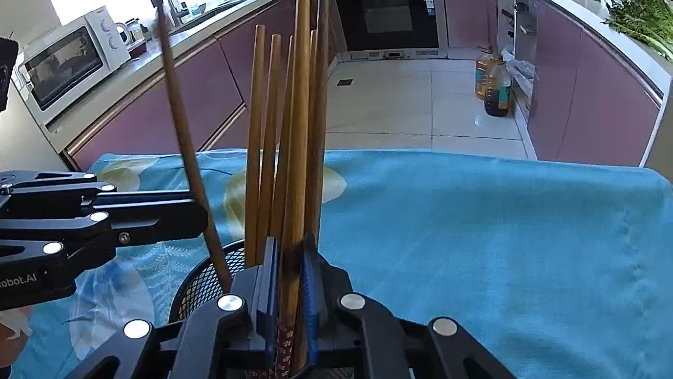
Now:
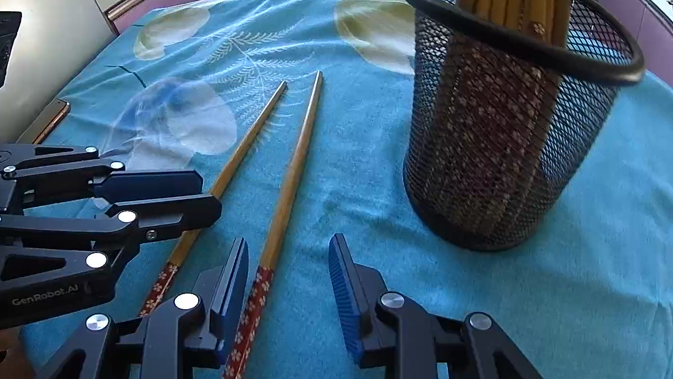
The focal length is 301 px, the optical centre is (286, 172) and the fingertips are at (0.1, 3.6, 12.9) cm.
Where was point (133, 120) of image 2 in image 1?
[92, 292]
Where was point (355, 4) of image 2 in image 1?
[240, 181]
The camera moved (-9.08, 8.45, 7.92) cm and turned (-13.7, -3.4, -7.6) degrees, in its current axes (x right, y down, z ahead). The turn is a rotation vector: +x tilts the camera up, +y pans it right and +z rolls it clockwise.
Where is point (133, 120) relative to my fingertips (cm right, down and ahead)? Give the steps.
Match in image 1: (92, 292)
Lens distortion: too large to triangulate
Depth by eye ≈ 23.5 cm
Right of the camera ≈ -13.3 cm
Down from the camera ≈ -4.5 cm
From the fingertips = (right, down, depth) - fingertips = (-13.3, -4.5, 23.5) - (0.1, 3.6, 12.9) = (-13.4, -8.1, 10.6) cm
Would the fingertips close on that exact spot? no
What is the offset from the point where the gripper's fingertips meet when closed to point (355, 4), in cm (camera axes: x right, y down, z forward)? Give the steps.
Match in image 1: (240, 181)
Lens distortion: too large to triangulate
Depth by eye ≈ 24.9 cm
Right of the camera ≈ 6.6 cm
Down from the camera ≈ -16.0 cm
From the fingertips = (right, down, depth) - fingertips = (6.6, -16.0, 24.9) - (0.1, 3.6, 12.9) = (6.5, -19.6, 12.0) cm
Would the fingertips close on that exact spot? no
